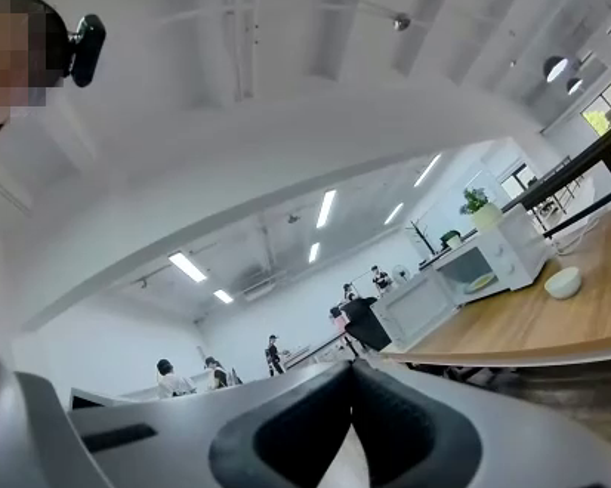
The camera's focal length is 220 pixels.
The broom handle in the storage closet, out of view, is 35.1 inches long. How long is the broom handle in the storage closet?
The broom handle is 35.1 inches long.
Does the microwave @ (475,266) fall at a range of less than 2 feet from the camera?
no
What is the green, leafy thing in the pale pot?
It is a potted plant.
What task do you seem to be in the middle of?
I seem to be working with the kitchen things on the wooden table, perhaps moving a dish into or out of the open appliance.
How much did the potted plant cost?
Can't tell from the photo.
